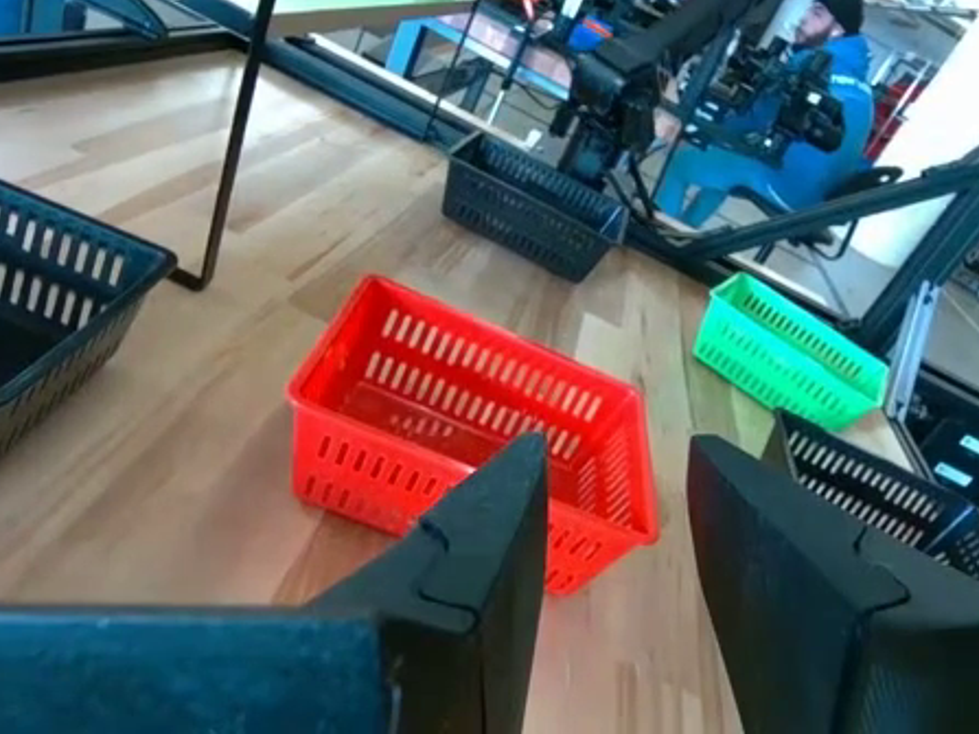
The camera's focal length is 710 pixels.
- Grasp planning: width of the green basket near (791,362)?
- roughly 145 mm
- Between the red basket near (421,384) and the black basket near (7,283), how far is it?
- Approximately 183 mm.
- Compare the green basket near (791,362) with the black basket near (7,283): which one is closer to the camera?
- The black basket is nearer the lens.
